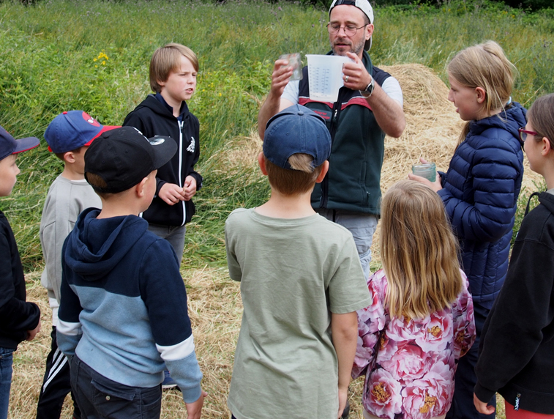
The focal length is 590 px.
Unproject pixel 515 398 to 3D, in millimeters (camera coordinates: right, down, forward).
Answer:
(792, 626, 1942)

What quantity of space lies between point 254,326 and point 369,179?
3.92 feet

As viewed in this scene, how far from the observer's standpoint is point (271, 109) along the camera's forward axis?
9.21 ft

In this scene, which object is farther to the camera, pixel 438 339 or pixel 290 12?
pixel 290 12

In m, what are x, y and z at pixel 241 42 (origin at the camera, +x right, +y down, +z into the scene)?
(-0.51, -2.42, 8.48)

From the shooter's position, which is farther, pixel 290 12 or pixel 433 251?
pixel 290 12

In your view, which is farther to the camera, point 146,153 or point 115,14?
point 115,14

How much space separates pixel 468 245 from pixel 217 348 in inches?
67.5

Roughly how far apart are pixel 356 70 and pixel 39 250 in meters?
3.13

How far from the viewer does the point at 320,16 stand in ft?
37.4

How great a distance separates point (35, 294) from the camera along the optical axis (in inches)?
159

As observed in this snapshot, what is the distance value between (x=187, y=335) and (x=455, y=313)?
98 cm

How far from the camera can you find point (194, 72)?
3.07m

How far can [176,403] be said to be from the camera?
3.05m

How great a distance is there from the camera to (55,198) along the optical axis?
7.91ft

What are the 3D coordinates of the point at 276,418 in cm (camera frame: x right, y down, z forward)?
(0, 66, 186)

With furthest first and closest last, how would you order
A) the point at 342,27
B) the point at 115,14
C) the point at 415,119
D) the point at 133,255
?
the point at 115,14, the point at 415,119, the point at 342,27, the point at 133,255

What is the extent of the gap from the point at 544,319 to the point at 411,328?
439 mm

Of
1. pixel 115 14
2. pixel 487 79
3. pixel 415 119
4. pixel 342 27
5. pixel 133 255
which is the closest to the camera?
pixel 133 255

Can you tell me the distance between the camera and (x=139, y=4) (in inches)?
499

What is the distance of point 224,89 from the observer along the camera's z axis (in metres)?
6.75

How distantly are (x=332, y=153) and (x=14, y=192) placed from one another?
3.35 m

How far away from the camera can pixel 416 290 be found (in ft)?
6.66
